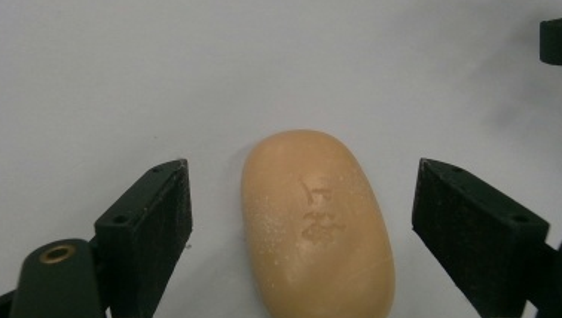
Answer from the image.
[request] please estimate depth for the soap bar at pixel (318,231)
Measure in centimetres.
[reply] About 12.6 cm.
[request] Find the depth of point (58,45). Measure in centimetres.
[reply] Maybe 20.1 cm.
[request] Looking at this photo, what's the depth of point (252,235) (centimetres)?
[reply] 13.0 cm, roughly.
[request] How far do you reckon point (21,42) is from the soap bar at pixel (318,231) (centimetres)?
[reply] Looks like 22.0 cm.
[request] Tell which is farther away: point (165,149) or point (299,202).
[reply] Point (165,149), it's more distant.
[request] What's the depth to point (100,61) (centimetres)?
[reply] Its depth is about 19.6 cm.
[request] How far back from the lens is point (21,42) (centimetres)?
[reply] Looks like 19.9 cm.
